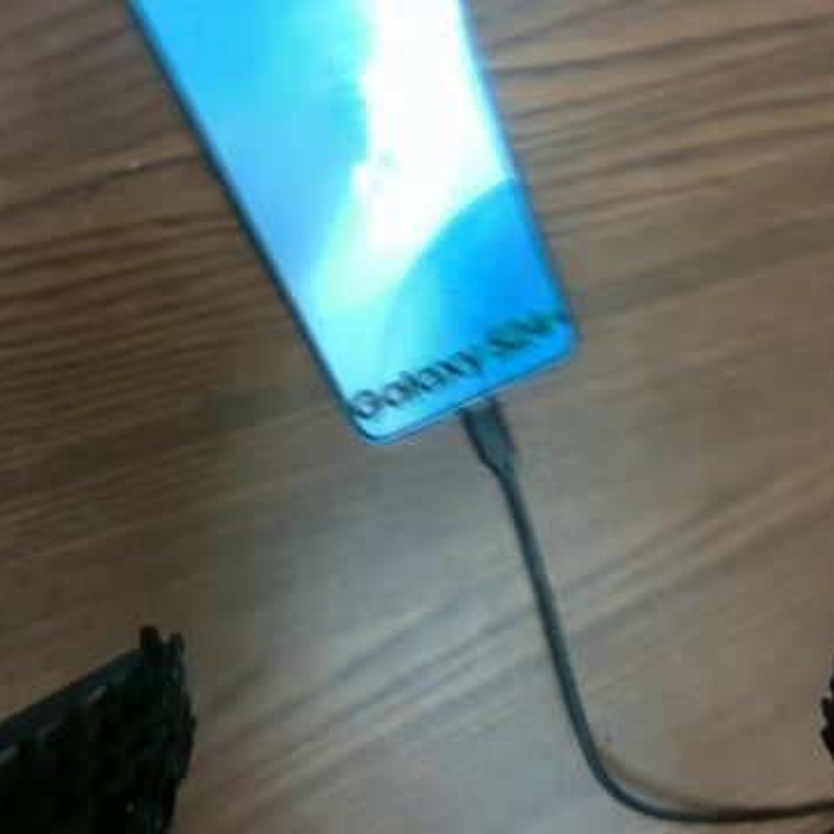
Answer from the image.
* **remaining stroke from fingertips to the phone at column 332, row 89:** 140 millimeters
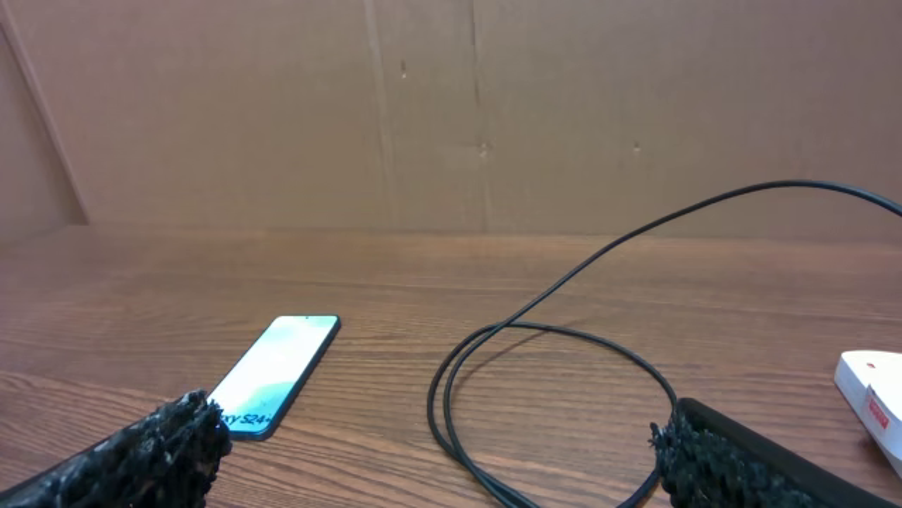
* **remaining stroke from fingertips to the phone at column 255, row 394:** 223 millimeters
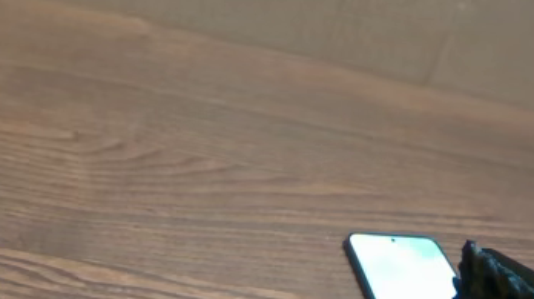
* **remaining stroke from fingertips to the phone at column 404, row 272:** 178 millimeters
